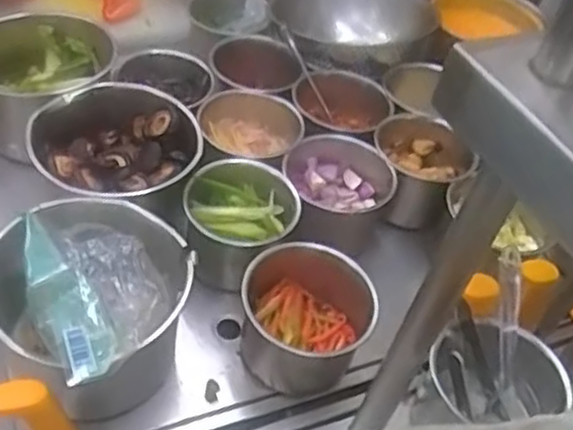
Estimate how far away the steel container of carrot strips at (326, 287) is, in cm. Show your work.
Edge pixels: (306, 242), (306, 396)
Real size ≈ 14.7 cm
Apparent size = 396 − 242 = 154 px
Focal length ≈ 680 px
Depth = focal length × real size / apparent size = 680 × 14.7 / 154 = 64.9 cm
